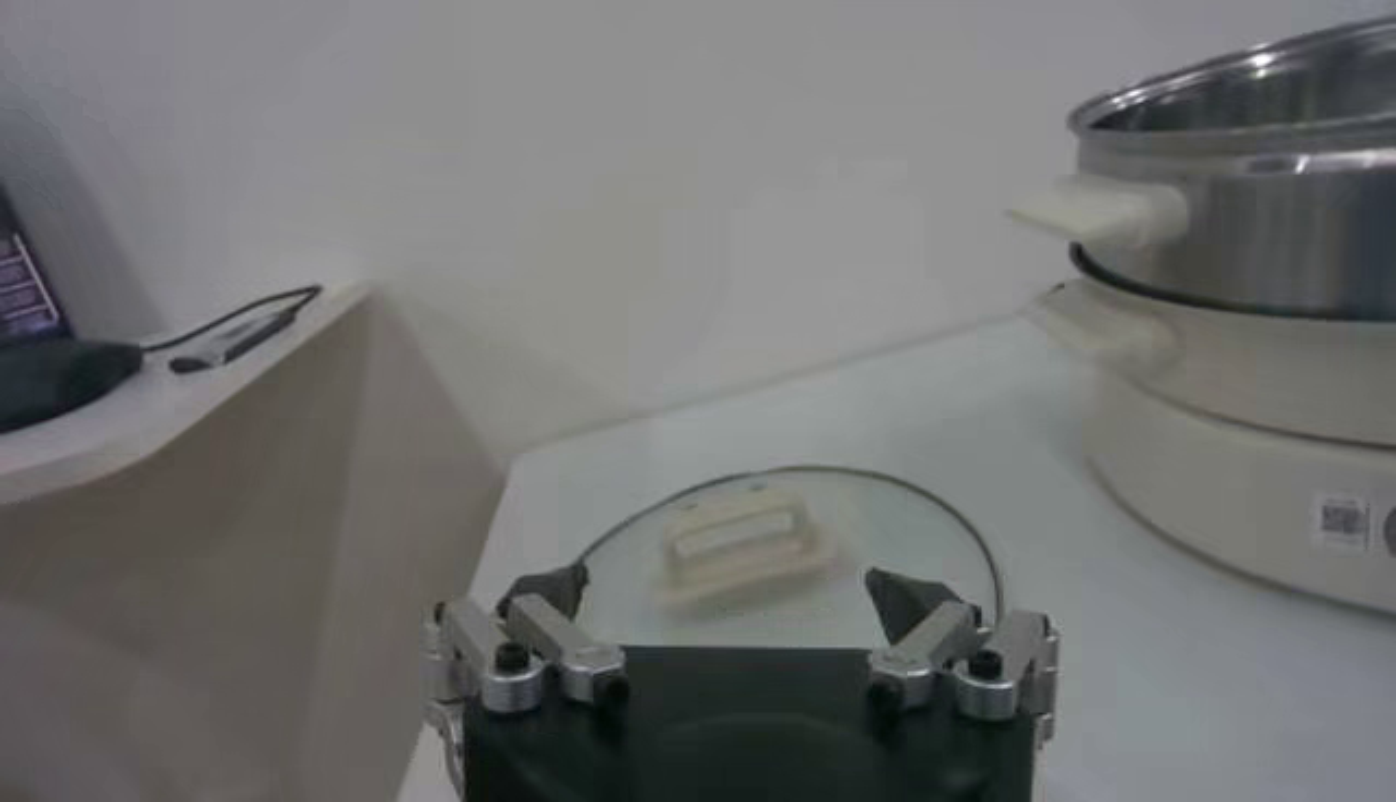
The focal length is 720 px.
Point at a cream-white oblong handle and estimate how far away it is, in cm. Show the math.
Location: (1102, 212)
Edge pixels: (1020, 201), (1187, 223)
Size in the image = sqrt((1187 - 1020)**2 + (223 - 201)**2) = 168 px
Physical size ~ 7.7 cm
Distance from the camera = focal length * physical size / size in the image = 720 * 7.7 / 168 = 33.0 cm
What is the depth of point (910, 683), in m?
0.142
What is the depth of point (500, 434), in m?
0.731
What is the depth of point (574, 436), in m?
0.716
